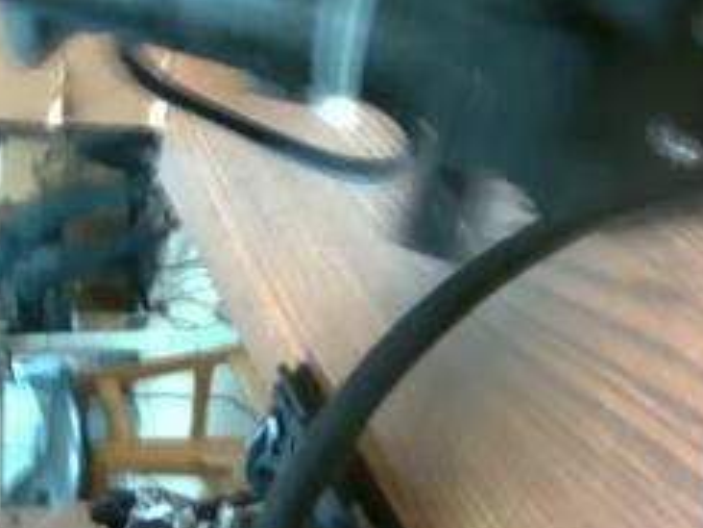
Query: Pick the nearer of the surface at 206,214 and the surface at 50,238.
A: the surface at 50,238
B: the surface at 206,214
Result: B: the surface at 206,214
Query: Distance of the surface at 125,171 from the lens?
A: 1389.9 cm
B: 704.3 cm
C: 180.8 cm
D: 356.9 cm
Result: D: 356.9 cm
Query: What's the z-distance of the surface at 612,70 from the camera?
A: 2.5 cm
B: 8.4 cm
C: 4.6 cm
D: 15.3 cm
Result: D: 15.3 cm
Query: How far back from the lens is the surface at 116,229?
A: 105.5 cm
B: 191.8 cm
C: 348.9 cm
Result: C: 348.9 cm
